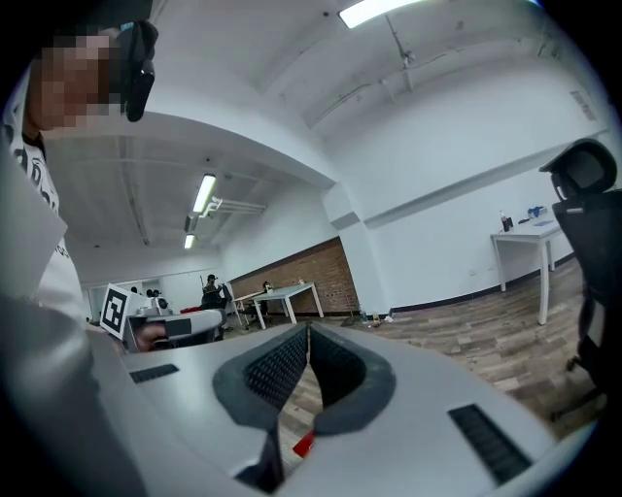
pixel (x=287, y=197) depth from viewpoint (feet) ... 9.8
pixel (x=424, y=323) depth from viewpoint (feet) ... 4.5
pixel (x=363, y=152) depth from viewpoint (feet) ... 6.2
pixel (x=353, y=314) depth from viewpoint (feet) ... 7.8
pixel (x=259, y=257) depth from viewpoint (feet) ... 12.6
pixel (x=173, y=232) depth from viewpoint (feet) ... 12.6
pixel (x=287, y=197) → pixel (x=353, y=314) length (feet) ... 8.7
